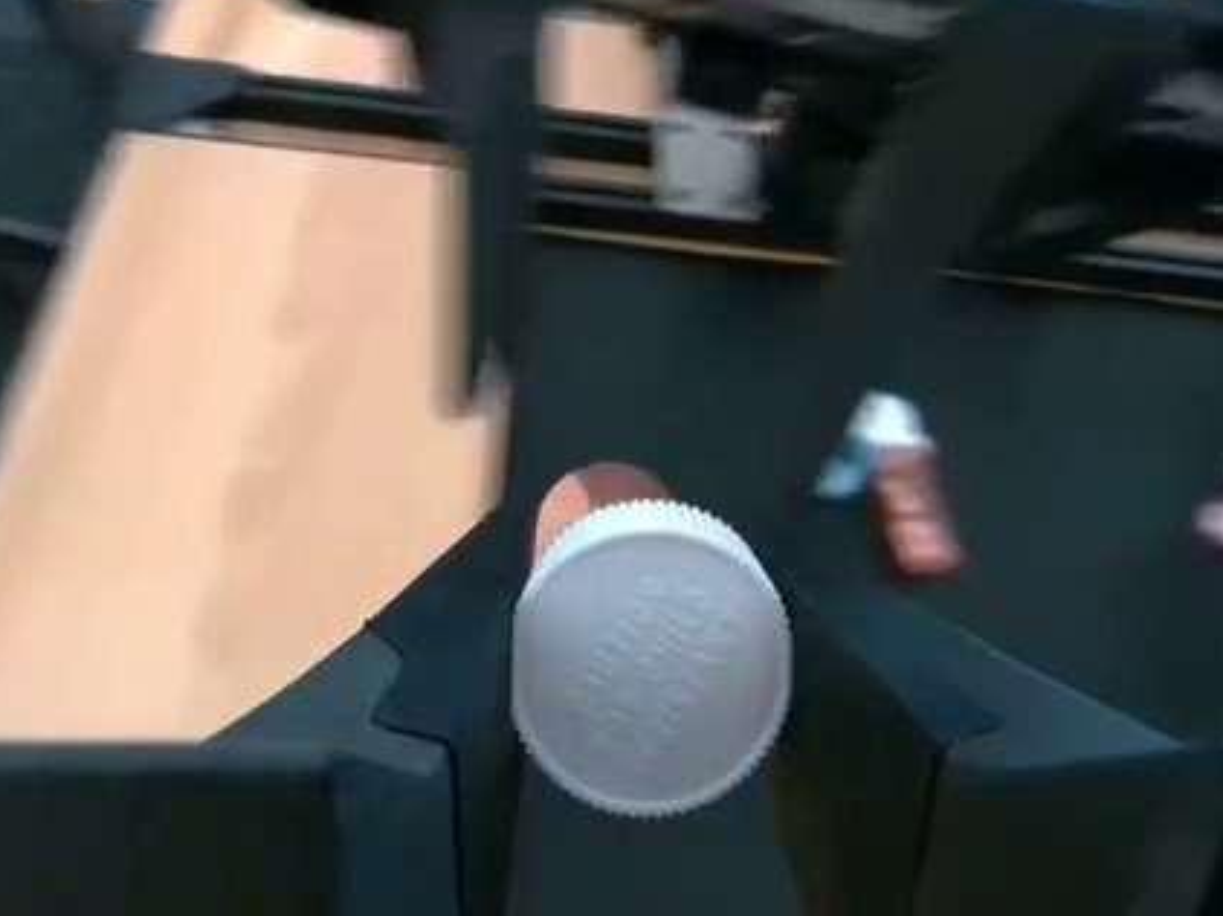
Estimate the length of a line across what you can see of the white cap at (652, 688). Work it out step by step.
Real size ≈ 2.7 cm
Edges: (652, 502), (652, 815)
Apparent size = 815 − 502 = 313 px
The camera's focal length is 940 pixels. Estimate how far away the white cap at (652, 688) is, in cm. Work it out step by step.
Depth = focal length × real size / apparent size = 940 × 2.7 / 313 = 8.1 cm
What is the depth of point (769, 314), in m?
0.506
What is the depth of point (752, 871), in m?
0.360
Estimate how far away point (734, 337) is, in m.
0.495
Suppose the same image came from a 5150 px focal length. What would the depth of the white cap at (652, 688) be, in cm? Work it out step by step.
Depth = focal length × real size / apparent size = 5150 × 2.7 / 313 = 44.4 cm
